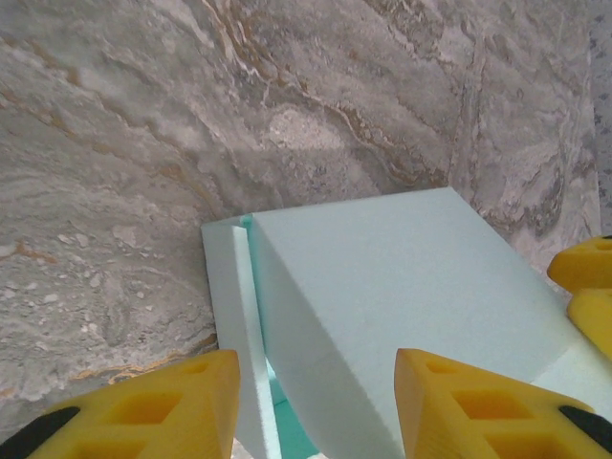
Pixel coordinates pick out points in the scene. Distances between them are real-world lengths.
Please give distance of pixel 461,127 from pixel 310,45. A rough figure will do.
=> 161 mm
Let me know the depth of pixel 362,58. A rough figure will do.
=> 241 mm
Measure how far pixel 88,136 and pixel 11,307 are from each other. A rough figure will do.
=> 69 mm
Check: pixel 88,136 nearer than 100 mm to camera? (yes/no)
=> no
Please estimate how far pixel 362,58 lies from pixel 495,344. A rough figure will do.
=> 186 mm
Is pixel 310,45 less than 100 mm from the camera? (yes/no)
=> no
